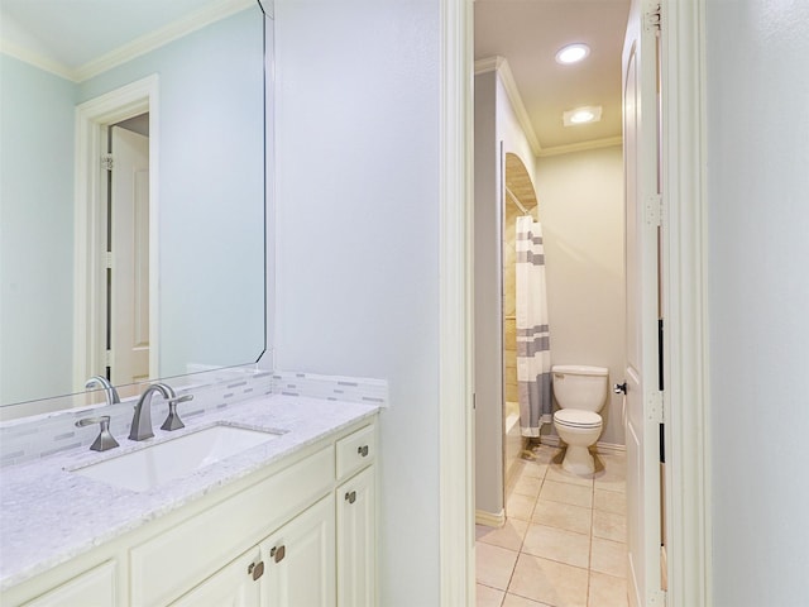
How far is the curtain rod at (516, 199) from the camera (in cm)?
370.3
